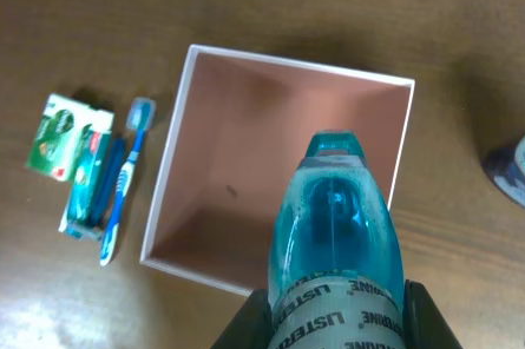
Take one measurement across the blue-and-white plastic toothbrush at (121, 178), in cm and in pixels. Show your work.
Actual span ≈ 18.0 cm
Opposite edges: (100, 254), (145, 98)
Span in pixels = √((145 - 100)² + (254 - 98)²) = 162 px
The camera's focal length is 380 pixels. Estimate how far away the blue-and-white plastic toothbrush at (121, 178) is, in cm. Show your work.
Distance = focal length × actual span / span in pixels = 380 × 18.0 / 162 = 42.2 cm
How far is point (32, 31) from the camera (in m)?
0.475
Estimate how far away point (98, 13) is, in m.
0.460
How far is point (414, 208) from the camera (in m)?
0.378
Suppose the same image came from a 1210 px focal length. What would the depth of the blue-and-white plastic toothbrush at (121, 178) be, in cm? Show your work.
Distance = focal length × actual span / span in pixels = 1210 × 18.0 / 162 = 134.4 cm
